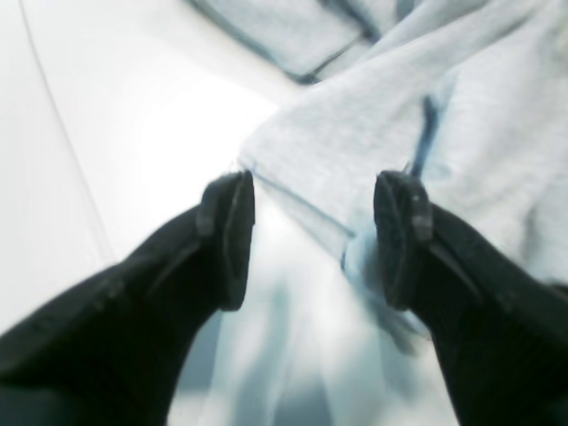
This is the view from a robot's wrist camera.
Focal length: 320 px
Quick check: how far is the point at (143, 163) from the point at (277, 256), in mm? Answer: 84
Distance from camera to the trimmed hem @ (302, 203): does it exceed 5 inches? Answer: Yes
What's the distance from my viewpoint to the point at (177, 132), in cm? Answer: 18.1
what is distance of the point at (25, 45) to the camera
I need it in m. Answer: 0.190
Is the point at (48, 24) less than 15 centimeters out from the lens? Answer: No
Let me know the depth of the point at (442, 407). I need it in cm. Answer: 14.0
